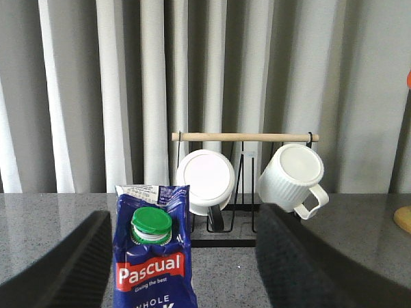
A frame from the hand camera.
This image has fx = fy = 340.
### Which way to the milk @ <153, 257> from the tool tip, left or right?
Left.

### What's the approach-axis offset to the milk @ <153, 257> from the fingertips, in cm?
10.2 centimetres.

